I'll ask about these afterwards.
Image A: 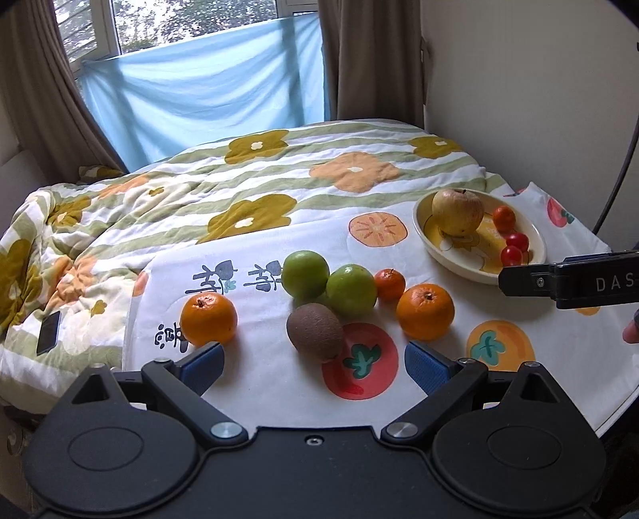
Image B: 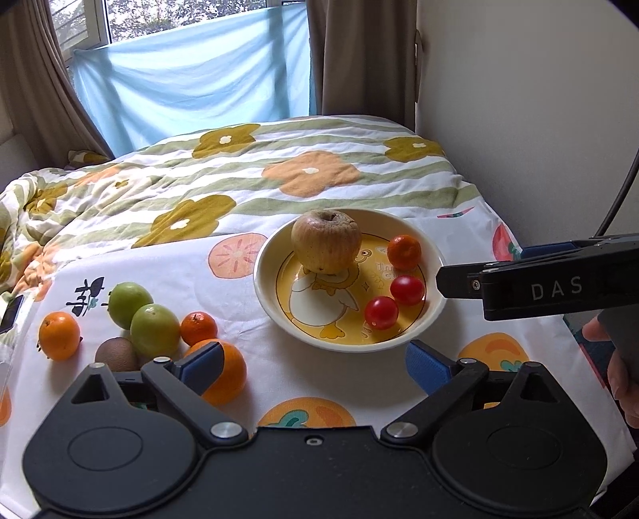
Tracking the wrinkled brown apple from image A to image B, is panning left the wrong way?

No.

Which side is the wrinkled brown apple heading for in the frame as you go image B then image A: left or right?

Right.

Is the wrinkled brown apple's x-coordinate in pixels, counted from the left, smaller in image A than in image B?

No.

